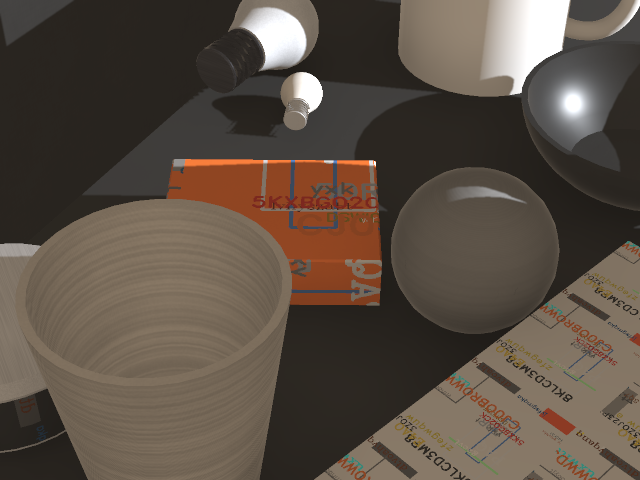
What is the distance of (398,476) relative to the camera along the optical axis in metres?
0.366

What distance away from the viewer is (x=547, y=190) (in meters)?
0.531

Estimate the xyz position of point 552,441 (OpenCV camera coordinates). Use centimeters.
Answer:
(7.9, 6.8, 37.8)

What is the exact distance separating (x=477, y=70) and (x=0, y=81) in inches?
20.31

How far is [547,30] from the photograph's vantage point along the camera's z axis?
0.578m

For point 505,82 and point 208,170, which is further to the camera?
point 505,82

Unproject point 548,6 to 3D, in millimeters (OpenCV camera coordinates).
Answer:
(116, -119, 567)

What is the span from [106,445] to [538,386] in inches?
6.11

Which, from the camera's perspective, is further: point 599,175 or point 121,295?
point 599,175

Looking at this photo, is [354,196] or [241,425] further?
[354,196]

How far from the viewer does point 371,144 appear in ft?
1.832

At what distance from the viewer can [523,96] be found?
1.714 ft

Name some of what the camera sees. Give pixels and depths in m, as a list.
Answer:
- ball (474, 250): 0.413 m

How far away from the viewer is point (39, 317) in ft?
1.137

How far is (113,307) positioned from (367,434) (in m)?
0.107

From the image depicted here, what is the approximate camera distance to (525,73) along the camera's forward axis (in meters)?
0.588

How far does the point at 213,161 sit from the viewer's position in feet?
1.651

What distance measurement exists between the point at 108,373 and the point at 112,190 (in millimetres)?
154
